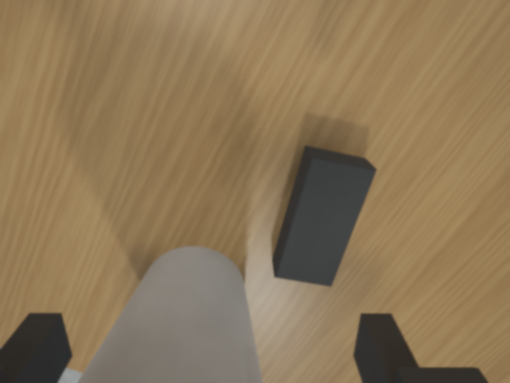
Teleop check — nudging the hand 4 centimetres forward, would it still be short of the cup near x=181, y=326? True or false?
False.
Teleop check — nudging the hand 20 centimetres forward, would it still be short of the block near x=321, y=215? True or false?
False.
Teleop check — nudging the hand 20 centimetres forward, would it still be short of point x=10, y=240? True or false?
False.
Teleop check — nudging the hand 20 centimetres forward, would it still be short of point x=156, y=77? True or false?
False.
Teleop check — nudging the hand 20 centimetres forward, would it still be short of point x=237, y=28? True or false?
False.
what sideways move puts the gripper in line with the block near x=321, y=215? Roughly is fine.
5 centimetres right.
